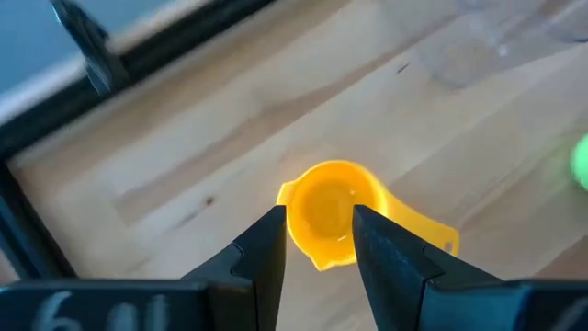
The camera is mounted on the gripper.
Query: how far do I still have to push forward to be even with the yellow cup located at <333, 221>
A rough figure will do. Say it as you would aloud.
Result: one hundred sixteen millimetres
Query: In the camera's picture, would you move the gripper up or down to point at the yellow cup located at <333, 221>?
Result: down
Query: How far should the hand move laterally to line up with the yellow cup located at <333, 221>? A rough figure will do. Say it as you would aloud.
Result: right by twenty millimetres
